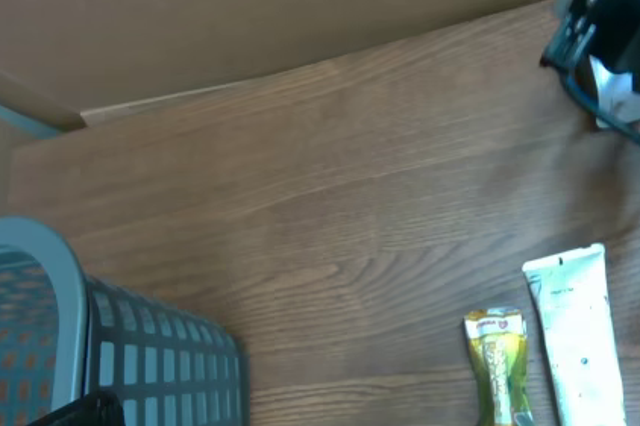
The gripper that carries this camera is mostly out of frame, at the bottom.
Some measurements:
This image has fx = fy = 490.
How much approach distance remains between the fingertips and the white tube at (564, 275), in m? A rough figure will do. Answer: 0.32 metres or so.
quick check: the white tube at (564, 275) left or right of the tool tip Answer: Right for the white tube at (564, 275).
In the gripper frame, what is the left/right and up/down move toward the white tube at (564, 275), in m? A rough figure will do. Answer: It's 0.17 metres right and 0.15 metres down in the gripper's frame.
